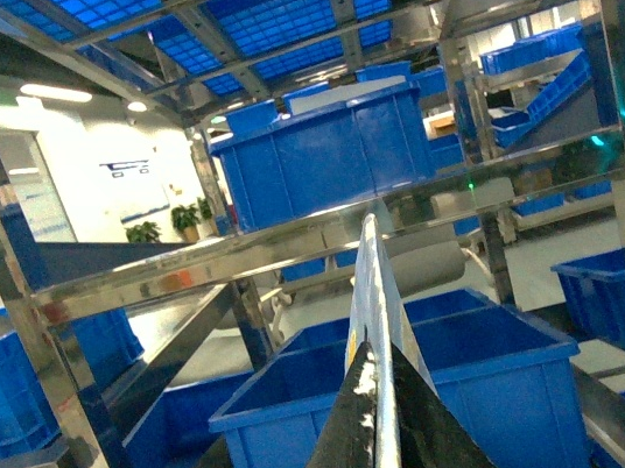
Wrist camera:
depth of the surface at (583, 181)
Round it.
17 inches
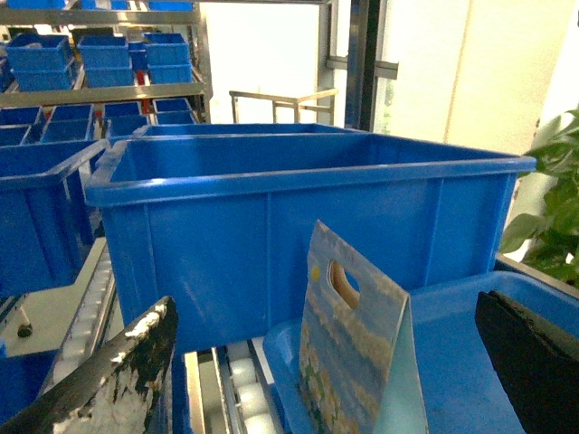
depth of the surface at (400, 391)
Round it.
8 inches
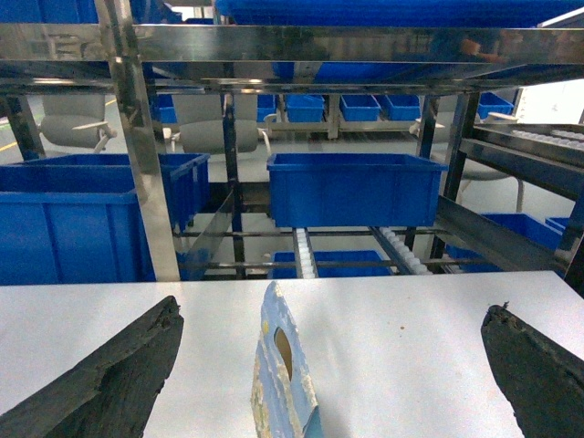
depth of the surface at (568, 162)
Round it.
30 inches
